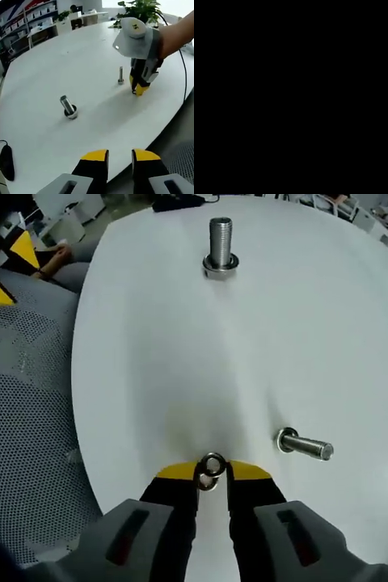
The nearer to the camera, of the bench at (x=50, y=79) and the surface at (x=123, y=15), is the bench at (x=50, y=79).
The nearer to the camera, of the surface at (x=128, y=64) and the surface at (x=57, y=123), is the surface at (x=57, y=123).
The nearer to the camera, of the surface at (x=169, y=56) and the surface at (x=38, y=121), is the surface at (x=38, y=121).
The nearer to the camera, of the surface at (x=124, y=81) and the surface at (x=112, y=69), is the surface at (x=124, y=81).
